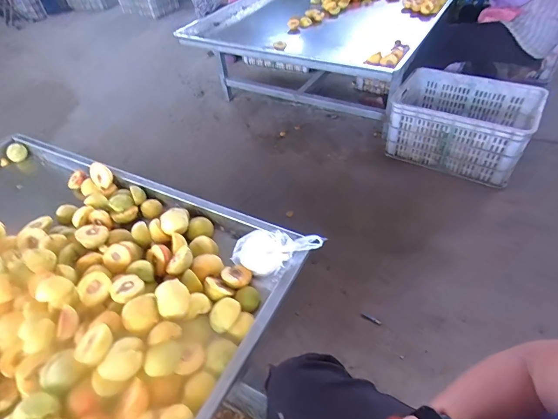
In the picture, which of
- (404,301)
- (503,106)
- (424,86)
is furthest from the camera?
(424,86)

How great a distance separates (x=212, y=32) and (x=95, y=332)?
1.963 metres

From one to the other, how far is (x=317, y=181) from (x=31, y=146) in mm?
1428

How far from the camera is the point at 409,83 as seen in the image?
202.5cm

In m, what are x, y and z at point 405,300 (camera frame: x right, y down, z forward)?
(0.407, 0.294, 1.122)

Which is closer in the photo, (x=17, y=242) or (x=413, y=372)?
(x=17, y=242)

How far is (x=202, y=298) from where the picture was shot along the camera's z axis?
662 mm

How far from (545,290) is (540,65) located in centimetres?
128.4

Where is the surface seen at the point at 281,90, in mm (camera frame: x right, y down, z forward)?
(15, -761, 2227)

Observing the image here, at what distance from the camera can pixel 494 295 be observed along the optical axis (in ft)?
4.003

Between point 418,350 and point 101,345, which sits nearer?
point 101,345

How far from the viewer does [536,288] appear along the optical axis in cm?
120.4

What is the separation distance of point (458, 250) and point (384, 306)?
439mm

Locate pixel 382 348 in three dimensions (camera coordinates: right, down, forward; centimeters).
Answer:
(31.2, 41.8, 104.5)

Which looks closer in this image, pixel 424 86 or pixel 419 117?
pixel 419 117

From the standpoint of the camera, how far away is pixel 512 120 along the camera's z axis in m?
1.658

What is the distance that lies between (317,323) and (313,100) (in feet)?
4.804

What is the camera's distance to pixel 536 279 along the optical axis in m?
1.207

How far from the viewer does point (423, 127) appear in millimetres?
1605

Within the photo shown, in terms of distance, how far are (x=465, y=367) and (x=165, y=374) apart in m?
0.820

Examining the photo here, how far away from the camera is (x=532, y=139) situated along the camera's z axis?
1316mm

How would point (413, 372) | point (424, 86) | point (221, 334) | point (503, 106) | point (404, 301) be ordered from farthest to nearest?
point (424, 86) > point (503, 106) > point (404, 301) > point (413, 372) > point (221, 334)

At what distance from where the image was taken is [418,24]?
93.67 inches
